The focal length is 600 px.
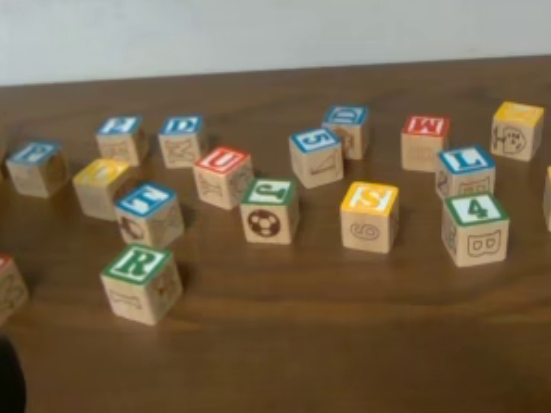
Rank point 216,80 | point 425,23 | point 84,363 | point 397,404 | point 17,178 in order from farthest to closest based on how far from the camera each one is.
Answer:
point 216,80 > point 425,23 > point 17,178 > point 84,363 > point 397,404

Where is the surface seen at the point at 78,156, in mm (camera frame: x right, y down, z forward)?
(-163, -43, 512)

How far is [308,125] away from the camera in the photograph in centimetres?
51.1

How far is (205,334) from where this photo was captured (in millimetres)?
332

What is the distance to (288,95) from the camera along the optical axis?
1.841 feet

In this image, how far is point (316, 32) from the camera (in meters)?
0.59

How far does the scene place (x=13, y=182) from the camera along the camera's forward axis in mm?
467

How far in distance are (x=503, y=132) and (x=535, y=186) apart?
5.0 cm

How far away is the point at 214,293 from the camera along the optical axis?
35.6 centimetres

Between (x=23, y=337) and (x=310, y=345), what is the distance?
0.16 metres

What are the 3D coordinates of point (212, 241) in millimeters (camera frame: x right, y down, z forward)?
(-40, 22, 396)

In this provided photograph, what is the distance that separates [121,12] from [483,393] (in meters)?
0.50

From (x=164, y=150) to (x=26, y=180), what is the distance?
0.10m

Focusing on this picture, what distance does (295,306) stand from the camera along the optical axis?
0.34 metres

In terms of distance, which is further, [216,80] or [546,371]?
[216,80]

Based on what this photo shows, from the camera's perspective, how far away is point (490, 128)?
46.9 cm

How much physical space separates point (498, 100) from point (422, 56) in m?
0.11

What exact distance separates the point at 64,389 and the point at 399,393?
6.55 inches

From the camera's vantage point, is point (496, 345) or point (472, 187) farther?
point (472, 187)

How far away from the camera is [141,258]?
0.34 meters

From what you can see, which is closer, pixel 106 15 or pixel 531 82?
pixel 531 82

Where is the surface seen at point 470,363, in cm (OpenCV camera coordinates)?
(9.5, 7.6, 29.2)

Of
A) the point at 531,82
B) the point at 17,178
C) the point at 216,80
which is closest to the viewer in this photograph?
the point at 17,178
